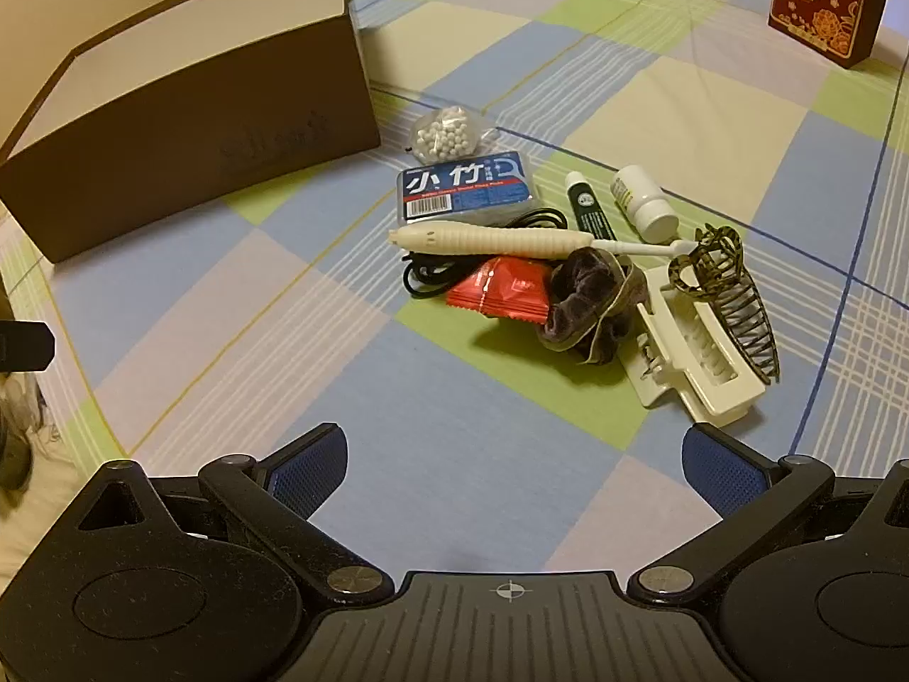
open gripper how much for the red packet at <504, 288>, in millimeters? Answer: 44
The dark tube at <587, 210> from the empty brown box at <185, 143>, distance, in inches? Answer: 12.2
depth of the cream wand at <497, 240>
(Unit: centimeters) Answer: 28.2
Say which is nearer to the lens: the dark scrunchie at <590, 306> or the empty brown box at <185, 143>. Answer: dark scrunchie
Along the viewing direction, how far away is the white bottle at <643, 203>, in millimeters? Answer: 313
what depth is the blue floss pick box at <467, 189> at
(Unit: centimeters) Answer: 31.6
